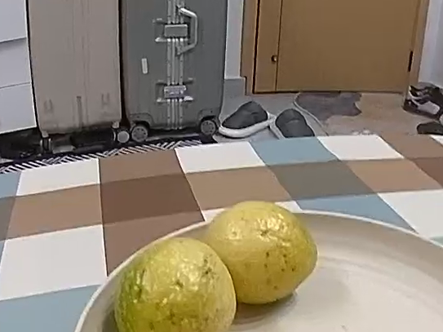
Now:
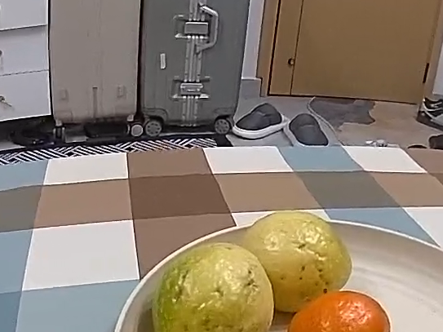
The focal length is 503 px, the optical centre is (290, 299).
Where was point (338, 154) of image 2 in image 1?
[313, 145]
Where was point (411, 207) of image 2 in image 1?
[386, 193]
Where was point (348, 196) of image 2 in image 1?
[321, 186]
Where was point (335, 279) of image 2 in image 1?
[301, 265]
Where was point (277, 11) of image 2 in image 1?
[257, 8]
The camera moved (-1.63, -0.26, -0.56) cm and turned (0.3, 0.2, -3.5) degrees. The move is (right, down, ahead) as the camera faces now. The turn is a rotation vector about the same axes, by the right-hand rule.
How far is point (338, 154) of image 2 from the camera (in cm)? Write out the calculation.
Match in image 1: (313, 145)
Lens distortion: too large to triangulate
Estimated depth ≈ 43.8 cm
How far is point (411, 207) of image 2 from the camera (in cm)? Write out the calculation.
Match in image 1: (386, 193)
Lens distortion: small
Without the rotation = (386, 193) rotated by (-0.3, -0.2, 3.5) degrees = (390, 202)
Shift in x = 390 − 411 = -21 px
Pixels from centre = 390 − 290 = 100 px
Depth = (focal length × move right − pixels from centre × move ahead) / shift = (503 × (-1.63) − 100 × (-0.56)) / (-21) = (-819.89 − (-56)) / (-21) = -763.89 / (-21) = 36.4 cm
